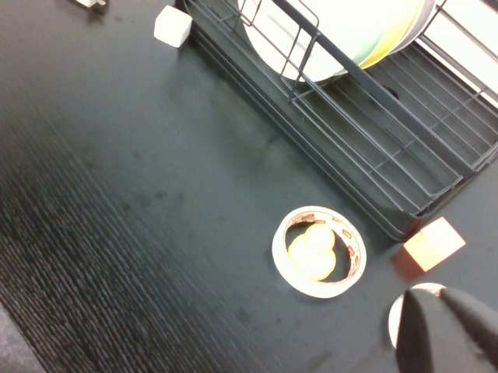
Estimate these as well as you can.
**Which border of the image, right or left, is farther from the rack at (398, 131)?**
left

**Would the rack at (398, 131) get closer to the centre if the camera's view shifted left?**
no

